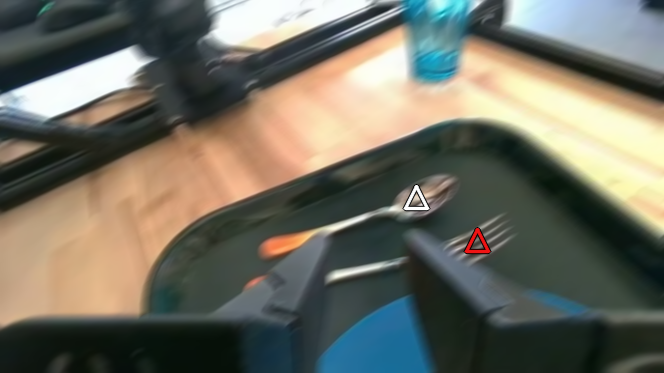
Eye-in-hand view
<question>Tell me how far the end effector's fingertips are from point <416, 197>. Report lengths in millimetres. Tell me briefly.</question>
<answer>I estimate 194 millimetres.</answer>
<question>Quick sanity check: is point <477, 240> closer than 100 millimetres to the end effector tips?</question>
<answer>No.</answer>
